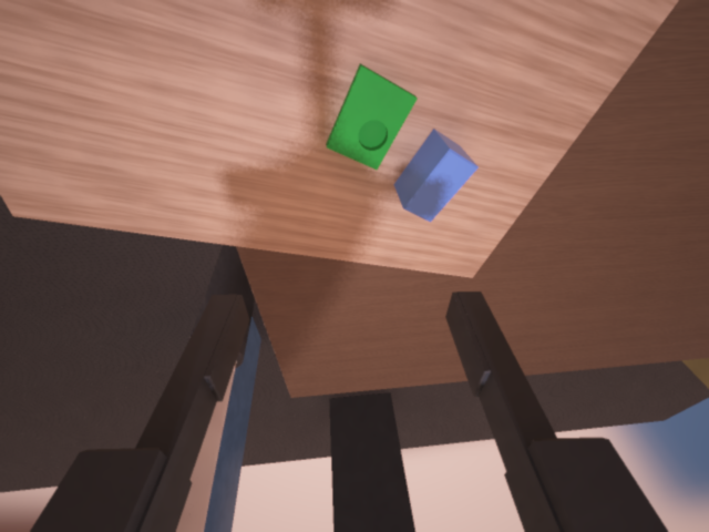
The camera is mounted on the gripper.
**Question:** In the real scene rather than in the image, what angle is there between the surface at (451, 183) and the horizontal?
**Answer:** 0 deg.

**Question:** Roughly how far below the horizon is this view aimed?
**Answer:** 46 deg.

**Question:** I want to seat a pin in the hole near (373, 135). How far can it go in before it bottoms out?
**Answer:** 8 millimeters.

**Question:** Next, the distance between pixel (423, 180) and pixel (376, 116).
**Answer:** 69 millimeters.

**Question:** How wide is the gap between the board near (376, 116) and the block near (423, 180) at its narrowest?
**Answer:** 28 millimeters.

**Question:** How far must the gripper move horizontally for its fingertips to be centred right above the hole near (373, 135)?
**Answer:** 38 millimeters.

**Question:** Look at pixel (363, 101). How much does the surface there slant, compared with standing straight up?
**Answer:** 90 deg.

